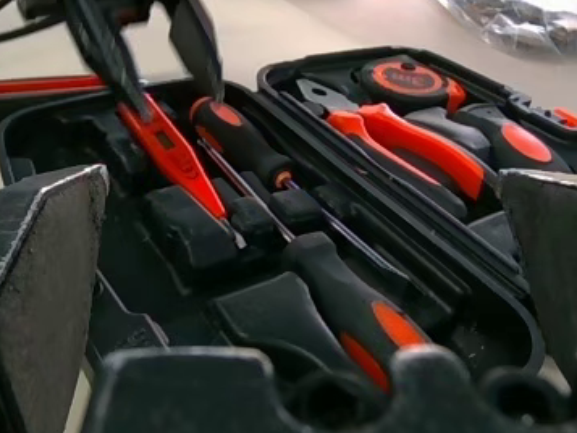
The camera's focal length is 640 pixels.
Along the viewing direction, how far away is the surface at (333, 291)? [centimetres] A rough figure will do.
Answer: 23 cm
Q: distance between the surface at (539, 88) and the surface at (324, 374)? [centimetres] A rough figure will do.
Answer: 49 cm
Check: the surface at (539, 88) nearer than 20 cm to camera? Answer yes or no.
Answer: no
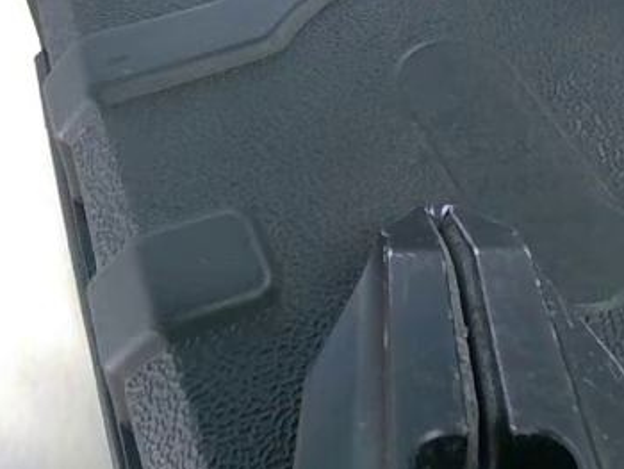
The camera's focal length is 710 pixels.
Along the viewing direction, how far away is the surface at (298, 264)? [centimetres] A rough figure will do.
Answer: 11 cm
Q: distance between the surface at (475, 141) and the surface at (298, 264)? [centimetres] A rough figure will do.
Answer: 4 cm
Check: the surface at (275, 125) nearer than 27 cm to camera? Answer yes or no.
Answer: yes
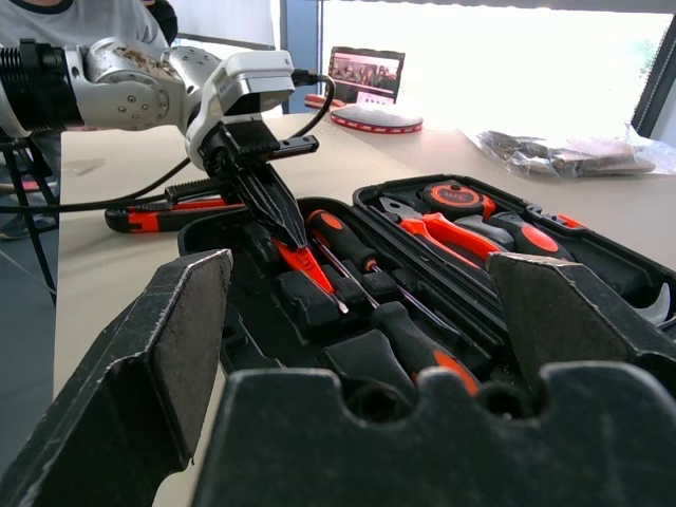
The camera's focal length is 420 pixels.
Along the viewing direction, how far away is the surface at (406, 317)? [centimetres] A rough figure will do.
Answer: 23 cm
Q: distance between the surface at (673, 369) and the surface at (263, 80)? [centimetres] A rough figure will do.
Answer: 26 cm
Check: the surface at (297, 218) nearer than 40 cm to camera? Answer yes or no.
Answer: yes
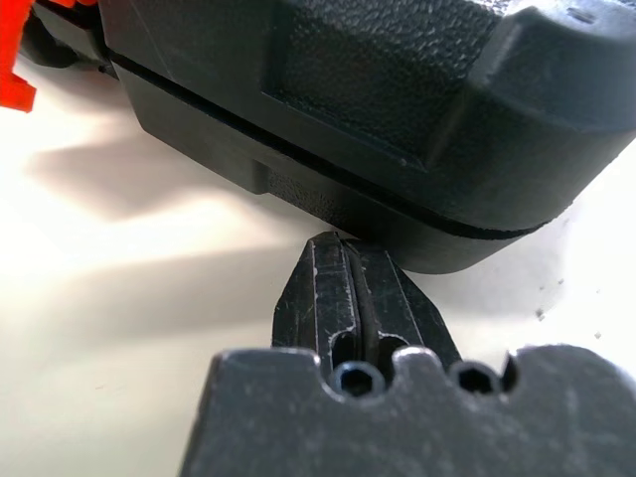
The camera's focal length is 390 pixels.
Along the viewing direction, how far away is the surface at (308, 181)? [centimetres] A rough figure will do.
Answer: 8 cm
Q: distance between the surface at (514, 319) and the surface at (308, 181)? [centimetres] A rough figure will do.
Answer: 7 cm
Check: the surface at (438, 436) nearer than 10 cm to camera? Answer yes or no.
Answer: yes
